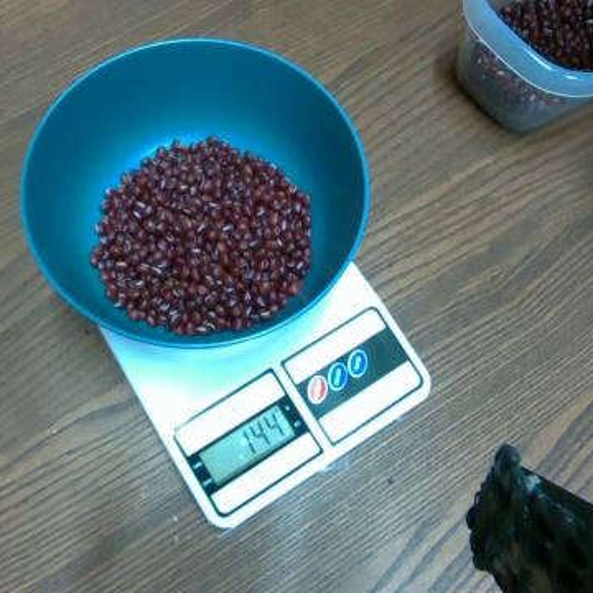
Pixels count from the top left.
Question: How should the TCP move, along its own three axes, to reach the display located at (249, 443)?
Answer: 0.9 centimetres to the right, 13.5 centimetres down, 16.5 centimetres forward

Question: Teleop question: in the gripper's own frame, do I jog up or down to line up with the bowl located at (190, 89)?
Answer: up

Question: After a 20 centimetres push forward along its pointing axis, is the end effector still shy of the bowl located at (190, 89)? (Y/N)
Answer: Y

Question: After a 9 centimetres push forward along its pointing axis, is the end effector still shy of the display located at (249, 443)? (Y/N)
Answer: Y

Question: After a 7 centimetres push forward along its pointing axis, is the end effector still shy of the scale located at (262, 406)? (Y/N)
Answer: Y

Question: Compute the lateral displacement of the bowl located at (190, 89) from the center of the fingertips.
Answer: 2.5 centimetres to the left

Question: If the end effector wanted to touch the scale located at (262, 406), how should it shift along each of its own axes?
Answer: 1.7 centimetres to the right, 11.9 centimetres down, 17.9 centimetres forward

